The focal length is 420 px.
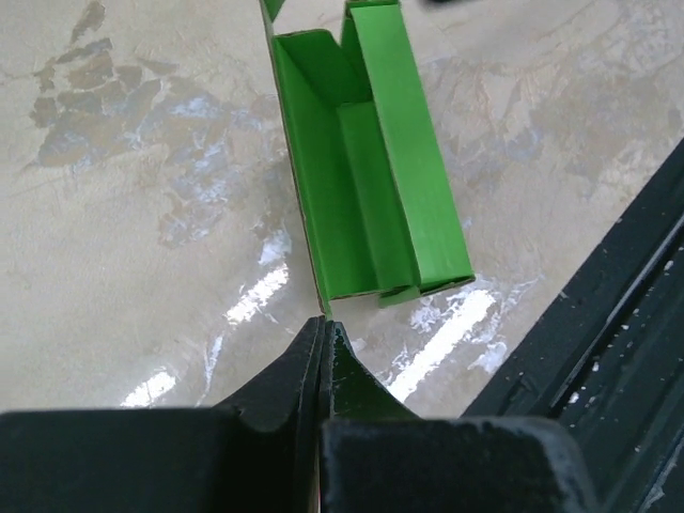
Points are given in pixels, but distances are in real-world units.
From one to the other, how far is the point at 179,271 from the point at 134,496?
214mm

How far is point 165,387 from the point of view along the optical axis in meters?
0.213

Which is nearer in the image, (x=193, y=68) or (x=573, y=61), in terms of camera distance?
(x=193, y=68)

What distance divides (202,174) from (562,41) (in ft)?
0.916

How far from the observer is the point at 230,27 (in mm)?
272

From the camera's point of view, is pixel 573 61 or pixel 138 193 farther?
pixel 573 61

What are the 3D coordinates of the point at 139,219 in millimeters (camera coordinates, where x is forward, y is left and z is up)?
(233, 118, 23)

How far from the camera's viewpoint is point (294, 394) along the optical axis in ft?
0.267

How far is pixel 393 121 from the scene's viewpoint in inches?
6.64

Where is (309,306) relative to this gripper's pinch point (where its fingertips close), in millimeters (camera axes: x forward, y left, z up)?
(85, 14, -1)

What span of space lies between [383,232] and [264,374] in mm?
141

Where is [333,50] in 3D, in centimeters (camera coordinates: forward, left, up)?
(19.4, 0.7, 9.8)

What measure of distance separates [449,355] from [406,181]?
4.62 inches

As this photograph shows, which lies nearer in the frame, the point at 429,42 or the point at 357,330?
the point at 357,330

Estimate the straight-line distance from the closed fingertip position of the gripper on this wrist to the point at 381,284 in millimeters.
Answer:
72

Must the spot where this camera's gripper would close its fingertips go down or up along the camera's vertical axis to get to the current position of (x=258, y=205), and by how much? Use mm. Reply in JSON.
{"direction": "up", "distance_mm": 56}

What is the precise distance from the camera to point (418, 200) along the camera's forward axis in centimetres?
16.5

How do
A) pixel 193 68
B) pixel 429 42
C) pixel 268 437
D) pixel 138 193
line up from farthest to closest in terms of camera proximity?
pixel 429 42
pixel 193 68
pixel 138 193
pixel 268 437

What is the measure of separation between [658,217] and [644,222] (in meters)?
0.013

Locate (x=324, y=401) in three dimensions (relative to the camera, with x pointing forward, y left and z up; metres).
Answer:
(0.078, 0.005, -0.027)

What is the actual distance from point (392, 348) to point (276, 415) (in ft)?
0.559

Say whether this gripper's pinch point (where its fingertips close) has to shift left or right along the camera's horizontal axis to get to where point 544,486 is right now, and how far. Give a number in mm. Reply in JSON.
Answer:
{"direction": "right", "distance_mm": 22}

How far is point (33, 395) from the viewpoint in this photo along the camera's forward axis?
0.204 m

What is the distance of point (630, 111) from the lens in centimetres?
30.1

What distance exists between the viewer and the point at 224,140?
252 mm

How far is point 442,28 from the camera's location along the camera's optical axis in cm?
29.6

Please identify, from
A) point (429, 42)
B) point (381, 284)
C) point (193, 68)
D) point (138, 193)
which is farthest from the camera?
point (429, 42)
